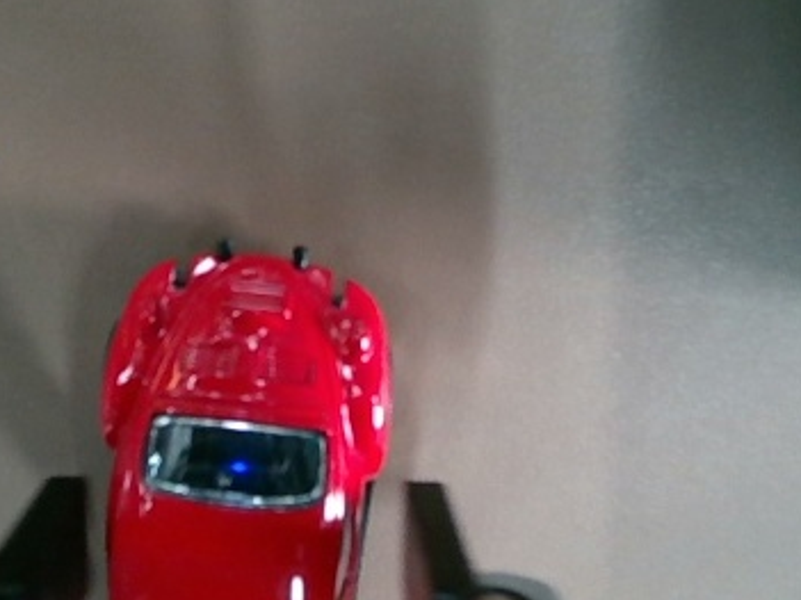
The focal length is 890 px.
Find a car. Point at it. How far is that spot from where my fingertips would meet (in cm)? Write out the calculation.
Where the fingertips would meet: pixel (250, 526), depth: about 16.4 cm
Car: pixel (245, 400), depth: about 12.7 cm
Ahead = object depth - fingertip depth = 12.7 - 16.4 = -3.7 cm
Right of the fingertips: about 0.2 cm
Down from the fingertips: about -3.2 cm
Straight-line distance = sqrt(ahead^2 + right^2 + down^2) = sqrt((-3.7)^2 + 0.2^2 + (-3.2)^2) = 4.9 cm
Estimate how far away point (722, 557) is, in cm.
16.7
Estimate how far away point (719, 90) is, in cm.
13.3
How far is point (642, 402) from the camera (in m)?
0.155
